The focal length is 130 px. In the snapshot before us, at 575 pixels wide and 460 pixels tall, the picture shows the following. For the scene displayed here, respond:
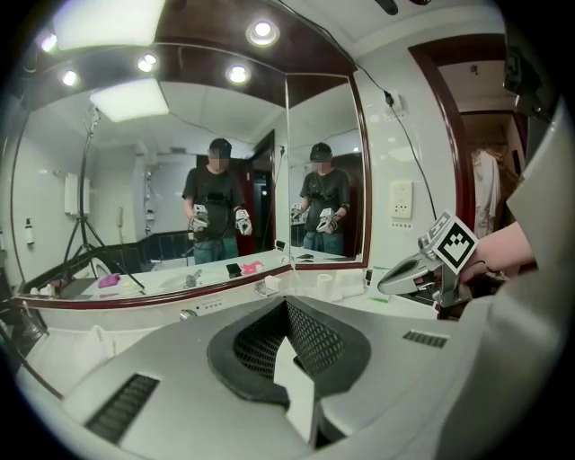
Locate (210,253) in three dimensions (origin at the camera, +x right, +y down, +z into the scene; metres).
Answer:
(-0.590, 0.212, 1.000)

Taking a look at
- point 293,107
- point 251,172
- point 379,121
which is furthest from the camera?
point 251,172

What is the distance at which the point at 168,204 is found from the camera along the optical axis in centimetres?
175.1

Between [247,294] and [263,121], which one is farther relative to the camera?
[263,121]

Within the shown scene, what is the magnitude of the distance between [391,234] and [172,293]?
0.866 meters

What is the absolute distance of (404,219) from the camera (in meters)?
0.443

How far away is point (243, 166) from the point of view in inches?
66.84

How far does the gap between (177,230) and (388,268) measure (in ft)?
8.650

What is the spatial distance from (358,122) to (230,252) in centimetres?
123.9

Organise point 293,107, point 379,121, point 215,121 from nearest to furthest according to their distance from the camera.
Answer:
point 379,121
point 293,107
point 215,121

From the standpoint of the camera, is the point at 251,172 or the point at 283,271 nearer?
the point at 283,271

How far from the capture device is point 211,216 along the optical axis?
3.179 ft

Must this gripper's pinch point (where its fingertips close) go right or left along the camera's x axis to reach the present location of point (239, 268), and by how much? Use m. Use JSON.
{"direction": "left", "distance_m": 0.310}

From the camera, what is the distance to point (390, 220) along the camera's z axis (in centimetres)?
49.4

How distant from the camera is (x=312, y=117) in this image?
79.6 cm

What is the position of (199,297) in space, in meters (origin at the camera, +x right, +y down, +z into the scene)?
(-0.294, 0.247, 0.397)

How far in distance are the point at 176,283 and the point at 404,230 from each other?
117.3 cm

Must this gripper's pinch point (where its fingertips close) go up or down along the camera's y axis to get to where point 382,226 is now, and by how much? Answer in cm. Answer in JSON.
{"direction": "up", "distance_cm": 5.6}

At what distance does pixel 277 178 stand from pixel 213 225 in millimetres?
671

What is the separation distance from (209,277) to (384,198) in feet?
3.327

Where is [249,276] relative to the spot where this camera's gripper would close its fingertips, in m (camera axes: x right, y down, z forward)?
(-0.145, 0.140, 0.398)

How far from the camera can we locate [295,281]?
0.626 meters

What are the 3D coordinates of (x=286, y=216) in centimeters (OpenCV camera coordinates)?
(1.7, -8.7, 111.1)

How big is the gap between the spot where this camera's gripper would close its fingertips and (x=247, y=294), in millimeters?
473

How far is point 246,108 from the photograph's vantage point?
38.30 inches

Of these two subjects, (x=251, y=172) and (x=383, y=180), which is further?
(x=251, y=172)

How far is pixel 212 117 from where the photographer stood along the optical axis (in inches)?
40.45
